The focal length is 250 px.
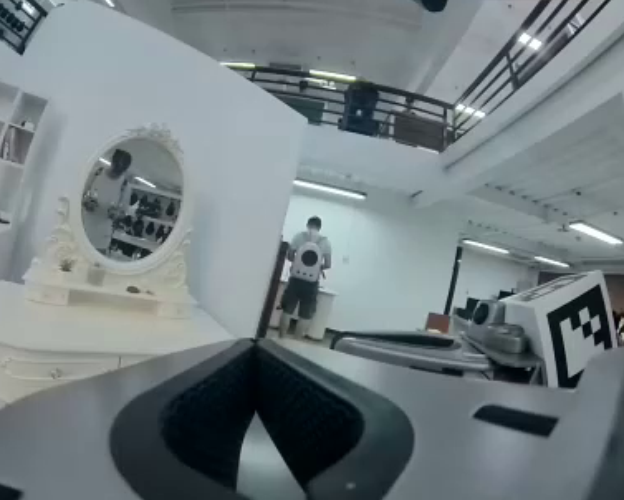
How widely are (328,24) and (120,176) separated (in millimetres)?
5255

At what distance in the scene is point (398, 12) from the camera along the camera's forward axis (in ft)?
10.949

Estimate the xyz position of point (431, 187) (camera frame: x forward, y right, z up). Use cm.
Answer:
(341.1, 170.4, 83.2)

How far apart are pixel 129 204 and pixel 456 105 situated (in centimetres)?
393.2

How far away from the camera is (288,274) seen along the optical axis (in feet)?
10.403

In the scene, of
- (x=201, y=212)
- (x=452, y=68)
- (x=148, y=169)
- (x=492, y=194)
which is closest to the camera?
(x=148, y=169)

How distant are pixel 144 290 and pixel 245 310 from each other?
0.580 metres

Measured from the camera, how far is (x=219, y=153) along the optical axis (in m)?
1.373

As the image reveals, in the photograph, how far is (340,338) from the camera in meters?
0.181

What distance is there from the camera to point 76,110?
1316mm

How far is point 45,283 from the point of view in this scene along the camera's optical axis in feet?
1.912

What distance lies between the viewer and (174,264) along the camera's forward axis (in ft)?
3.531

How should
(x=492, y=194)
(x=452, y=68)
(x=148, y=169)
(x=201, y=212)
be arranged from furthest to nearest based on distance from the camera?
(x=452, y=68)
(x=492, y=194)
(x=201, y=212)
(x=148, y=169)

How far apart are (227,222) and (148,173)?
20.68 inches

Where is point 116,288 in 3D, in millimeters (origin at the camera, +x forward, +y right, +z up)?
(840, -791, -187)

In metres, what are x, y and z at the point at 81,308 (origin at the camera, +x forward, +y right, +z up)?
(0.714, -0.865, -0.263)

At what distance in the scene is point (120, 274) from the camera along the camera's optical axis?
880mm

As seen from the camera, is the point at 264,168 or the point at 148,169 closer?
the point at 148,169

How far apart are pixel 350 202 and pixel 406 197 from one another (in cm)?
103.6

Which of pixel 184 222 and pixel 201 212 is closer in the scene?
pixel 184 222

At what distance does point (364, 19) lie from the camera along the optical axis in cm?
361.6

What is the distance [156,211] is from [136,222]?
0.111 m

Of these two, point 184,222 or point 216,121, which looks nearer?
point 184,222
